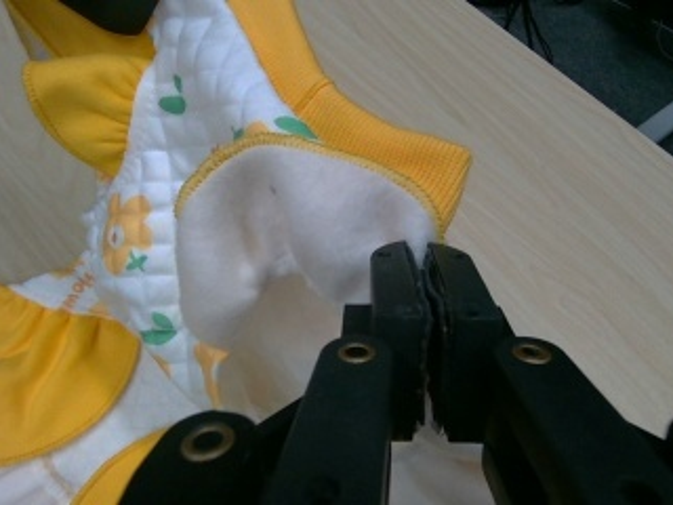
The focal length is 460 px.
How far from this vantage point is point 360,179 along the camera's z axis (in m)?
0.091

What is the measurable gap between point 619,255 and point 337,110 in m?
0.260

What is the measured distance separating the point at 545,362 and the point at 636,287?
26.9 centimetres

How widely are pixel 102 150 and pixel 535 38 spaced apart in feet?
5.151

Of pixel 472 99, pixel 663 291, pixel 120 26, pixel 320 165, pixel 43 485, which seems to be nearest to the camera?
pixel 320 165

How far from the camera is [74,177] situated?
299 mm

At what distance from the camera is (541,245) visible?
0.953 feet

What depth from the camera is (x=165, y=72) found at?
153 millimetres

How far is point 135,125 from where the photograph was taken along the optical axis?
169 mm

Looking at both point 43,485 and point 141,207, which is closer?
point 141,207

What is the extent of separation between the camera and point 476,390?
0.240 ft

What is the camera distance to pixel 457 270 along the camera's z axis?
86 millimetres

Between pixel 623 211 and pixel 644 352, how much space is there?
103 millimetres

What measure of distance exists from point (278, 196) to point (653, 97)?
1.640 metres

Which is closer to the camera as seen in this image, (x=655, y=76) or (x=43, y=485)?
(x=43, y=485)

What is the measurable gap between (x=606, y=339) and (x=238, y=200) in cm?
25.2

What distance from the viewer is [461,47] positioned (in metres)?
0.379

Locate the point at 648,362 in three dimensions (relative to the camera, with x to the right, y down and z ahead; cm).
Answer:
(18.6, 6.6, 25.5)

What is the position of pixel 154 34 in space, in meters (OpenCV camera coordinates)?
(-0.060, -0.073, 0.157)

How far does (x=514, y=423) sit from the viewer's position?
0.060m

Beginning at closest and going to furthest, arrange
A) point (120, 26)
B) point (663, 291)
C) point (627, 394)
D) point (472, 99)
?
point (120, 26) < point (627, 394) < point (663, 291) < point (472, 99)

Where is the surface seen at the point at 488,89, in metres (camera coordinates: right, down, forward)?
(0.123, -0.131, 0.357)
